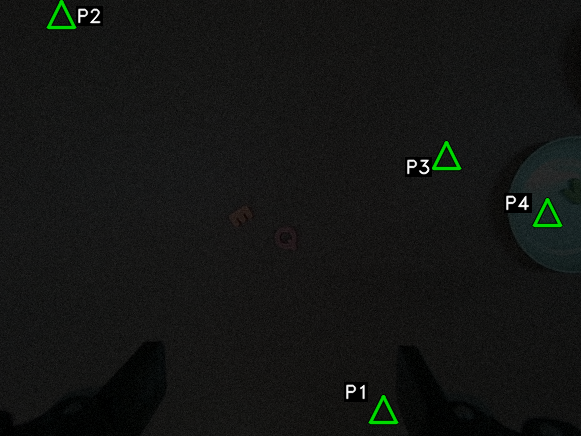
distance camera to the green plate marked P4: 572 millimeters
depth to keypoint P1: 601 millimeters
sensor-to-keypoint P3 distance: 577 millimeters
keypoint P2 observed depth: 587 millimeters
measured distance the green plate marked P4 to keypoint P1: 389 millimeters
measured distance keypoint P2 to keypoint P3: 605 millimeters
